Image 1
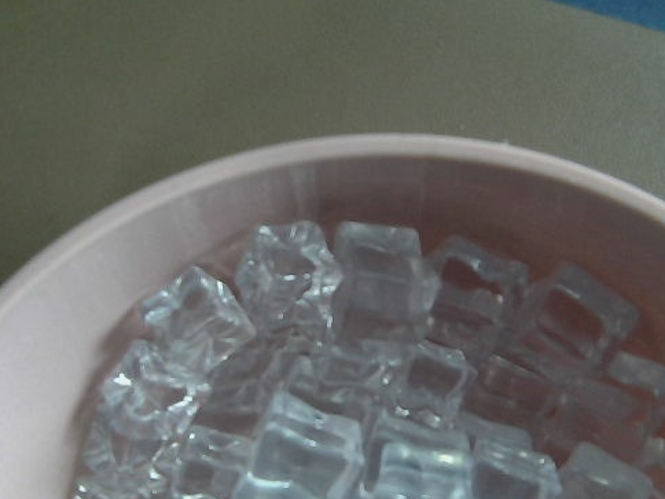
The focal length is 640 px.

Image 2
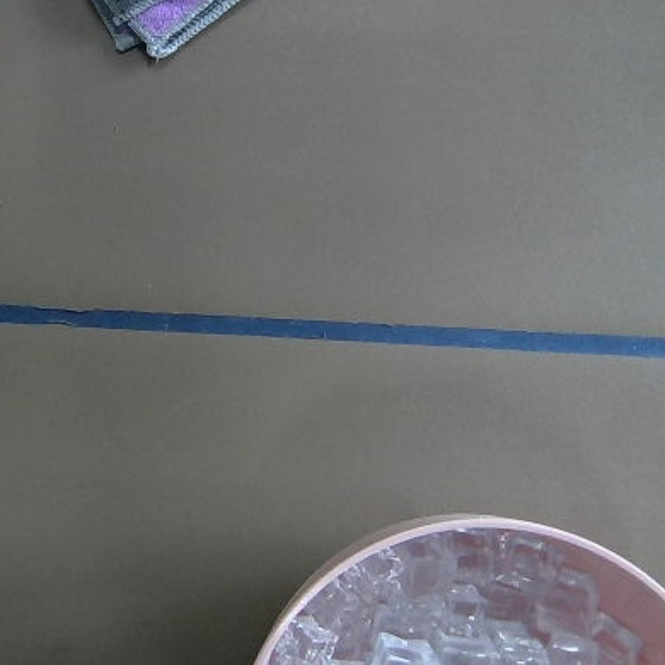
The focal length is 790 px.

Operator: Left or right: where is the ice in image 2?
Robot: right
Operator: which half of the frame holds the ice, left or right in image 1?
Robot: left
